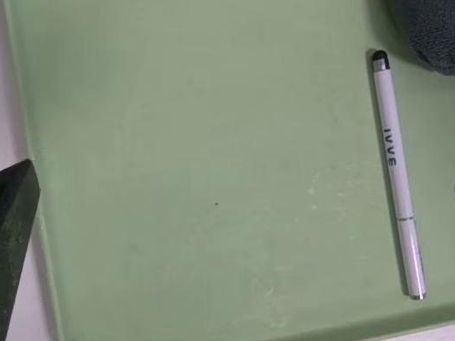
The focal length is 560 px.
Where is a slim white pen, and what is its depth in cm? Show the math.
Position in the image: (383, 75)
Opposite edges: (378, 50), (417, 300)
Size in pixels = sqrt((417 - 378)^2 + (300 - 50)^2) = 253 px
Real size: about 13.9 cm
Distance = focal length * real size / size in pixels = 560 * 13.9 / 253 = 30.8 cm
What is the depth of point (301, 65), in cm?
29.9
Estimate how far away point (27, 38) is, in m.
0.27
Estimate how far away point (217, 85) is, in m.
0.29
